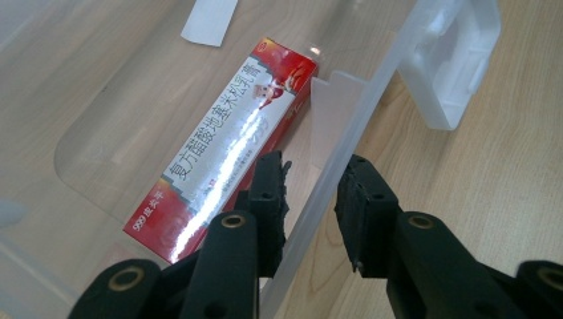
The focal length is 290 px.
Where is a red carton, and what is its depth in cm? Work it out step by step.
Location: (244, 122)
Edge pixels: (154, 250), (296, 53)
Apparent size = √((296 − 154)² + (250 − 53)²) = 243 px
Physical size ≈ 14.0 cm
Depth = focal length × physical size ÷ apparent size = 290 × 14.0 ÷ 243 = 16.7 cm
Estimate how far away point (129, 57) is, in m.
0.216
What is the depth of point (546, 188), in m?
0.169
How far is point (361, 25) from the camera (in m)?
0.214
